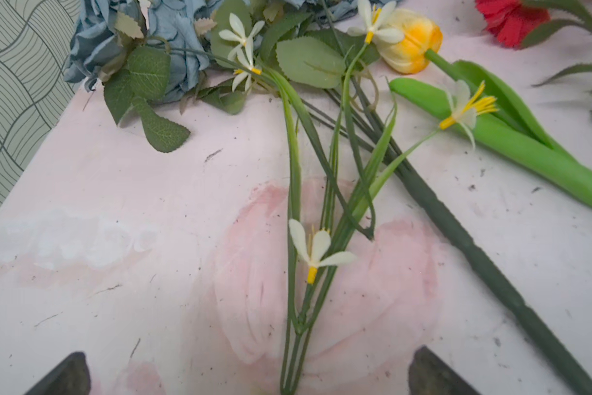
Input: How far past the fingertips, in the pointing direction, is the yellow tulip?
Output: roughly 0.16 m
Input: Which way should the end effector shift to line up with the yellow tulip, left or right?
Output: right
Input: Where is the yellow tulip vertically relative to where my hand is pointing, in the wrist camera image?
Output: up 0.06 m
